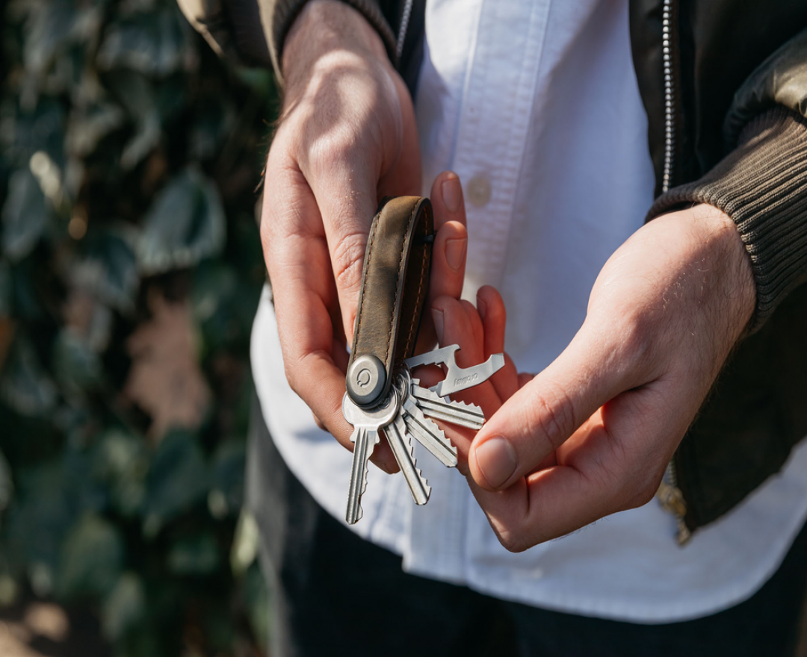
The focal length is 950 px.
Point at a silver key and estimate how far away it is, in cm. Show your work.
Pixel: (365, 445)
Opposite edges: (349, 522), (394, 388)
Span in pixels = √((394 − 349)² + (522 − 388)²) = 141 px
Physical span ≈ 5.6 cm
Distance from the camera = focal length × physical span / span in pixels = 950 × 5.6 / 141 = 37.7 cm
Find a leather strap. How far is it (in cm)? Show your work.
Pixel: (390, 294)
Opposite edges: (365, 405), (412, 195)
Span in pixels = √((412 − 365)² + (405 − 195)²) = 215 px
Physical span ≈ 8.6 cm
Distance from the camera = focal length × physical span / span in pixels = 950 × 8.6 / 215 = 38.0 cm
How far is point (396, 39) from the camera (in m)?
0.47
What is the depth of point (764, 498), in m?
0.49
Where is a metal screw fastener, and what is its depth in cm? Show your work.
Pixel: (365, 380)
Opposite edges: (362, 405), (370, 355)
Span in pixels = √((370 − 362)² + (405 − 355)²) = 51 px
Physical span ≈ 2.0 cm
Distance from the camera = focal length × physical span / span in pixels = 950 × 2.0 / 51 = 37.3 cm
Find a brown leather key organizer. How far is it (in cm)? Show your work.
Pixel: (395, 360)
Opposite edges: (400, 198), (417, 503)
Span in pixels = √((417 − 400)² + (503 − 198)²) = 305 px
Physical span ≈ 12.1 cm
Distance from the camera = focal length × physical span / span in pixels = 950 × 12.1 / 305 = 37.7 cm
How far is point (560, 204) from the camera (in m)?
0.46
